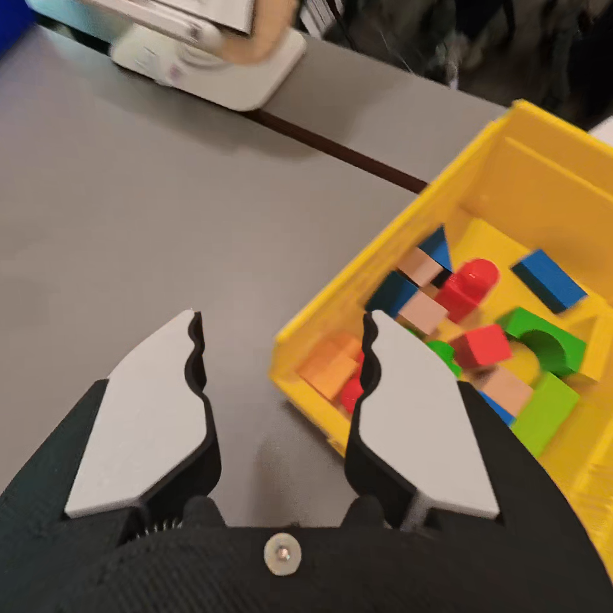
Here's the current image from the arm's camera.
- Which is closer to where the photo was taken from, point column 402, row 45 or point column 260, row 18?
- point column 260, row 18
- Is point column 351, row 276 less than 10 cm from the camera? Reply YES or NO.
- NO
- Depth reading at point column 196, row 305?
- 30.5 cm
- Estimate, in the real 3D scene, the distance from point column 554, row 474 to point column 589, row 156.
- 24.2 cm
